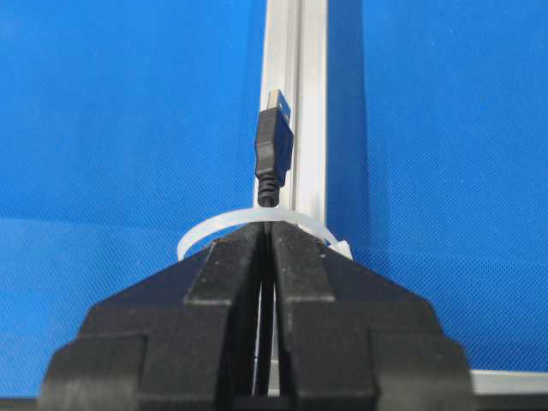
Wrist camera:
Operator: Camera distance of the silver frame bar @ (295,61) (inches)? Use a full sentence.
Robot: The silver frame bar @ (295,61) lies at roughly 10.1 in from the camera.
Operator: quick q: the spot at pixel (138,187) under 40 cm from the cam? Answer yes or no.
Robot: yes
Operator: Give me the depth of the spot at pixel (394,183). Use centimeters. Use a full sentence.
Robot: The camera is separated from the spot at pixel (394,183) by 25.8 cm.
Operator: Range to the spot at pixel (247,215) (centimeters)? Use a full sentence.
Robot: The estimated depth of the spot at pixel (247,215) from the camera is 17.5 cm.
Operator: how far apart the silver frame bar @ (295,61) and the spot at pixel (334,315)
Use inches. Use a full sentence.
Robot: In the real scene, the silver frame bar @ (295,61) and the spot at pixel (334,315) are separated by 7.8 in, point to point.
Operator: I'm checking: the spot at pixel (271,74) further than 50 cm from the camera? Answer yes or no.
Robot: no
